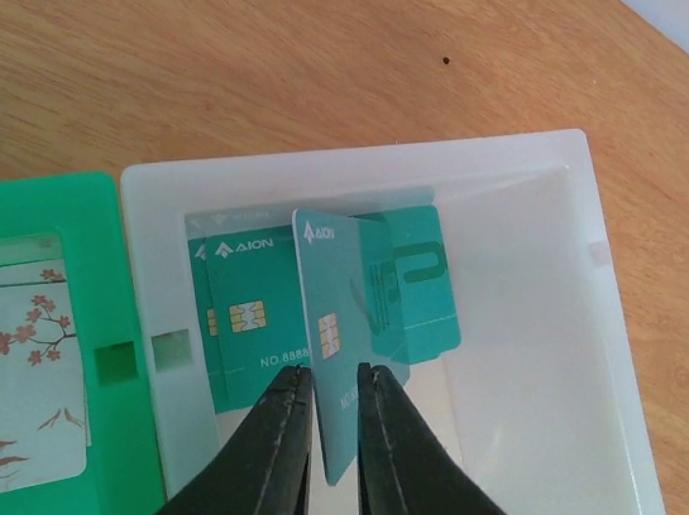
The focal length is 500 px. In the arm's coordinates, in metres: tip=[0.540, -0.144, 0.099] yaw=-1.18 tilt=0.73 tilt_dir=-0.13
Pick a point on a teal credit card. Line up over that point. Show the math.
Teal credit card: pixel (250, 264)
Spot straight below the gripper: (252, 358)
Gap right in the image: about -0.001 m
Gap up in the image: about 0.029 m
Image right, in the arm's axes = (cos(yaw), sin(yaw)) = (cos(-1.18), sin(-1.18)) = (0.381, -0.925)
Image up, in the arm's axes = (-sin(yaw), cos(yaw)) = (0.925, 0.381)
Move = gap right * image right + gap up * image up = -0.001 * (0.381, -0.925) + 0.029 * (0.925, 0.381) = (0.026, 0.012) m
New position = tip + move = (0.540, -0.144) + (0.026, 0.012) = (0.566, -0.132) m
Length of the move = sqrt(0.026^2 + 0.012^2) = 0.029 m
Lined up before moving (within 0.02 m)? 0.029 >= 0.02, so no
